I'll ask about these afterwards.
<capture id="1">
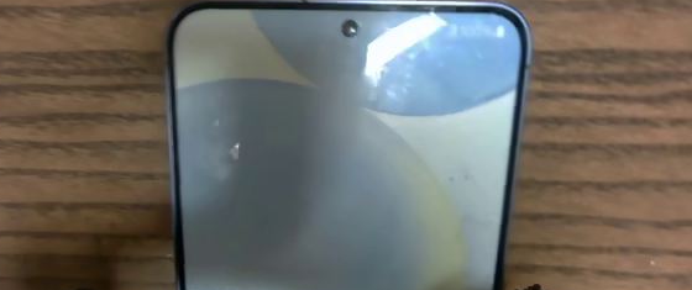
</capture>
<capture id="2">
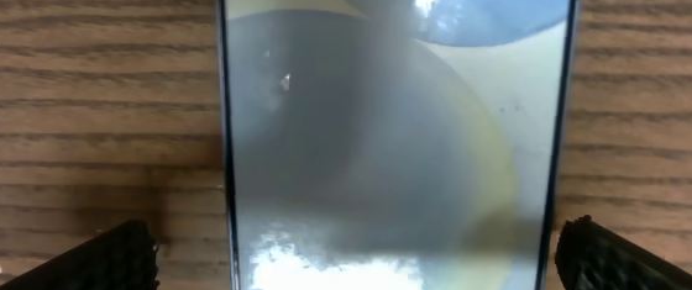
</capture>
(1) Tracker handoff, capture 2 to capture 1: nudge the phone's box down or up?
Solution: down
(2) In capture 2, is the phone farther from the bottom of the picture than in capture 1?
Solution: yes
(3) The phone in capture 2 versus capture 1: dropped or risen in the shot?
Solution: risen
